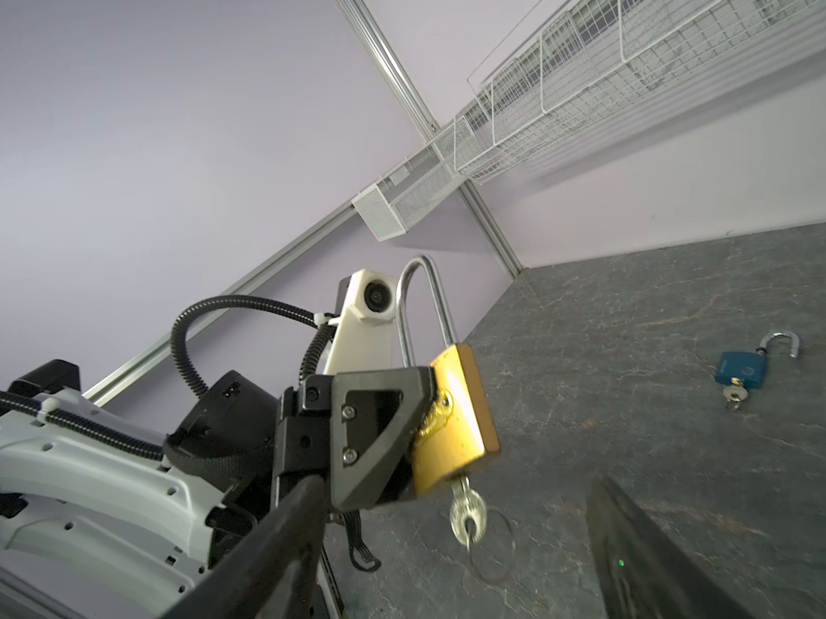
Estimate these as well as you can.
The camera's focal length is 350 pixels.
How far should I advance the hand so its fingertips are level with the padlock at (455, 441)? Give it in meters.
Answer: 0.04 meters from the fingertips.
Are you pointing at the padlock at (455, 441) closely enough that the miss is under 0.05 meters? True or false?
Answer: true
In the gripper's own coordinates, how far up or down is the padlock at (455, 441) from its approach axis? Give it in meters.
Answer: It's 0.02 meters down in the gripper's frame.
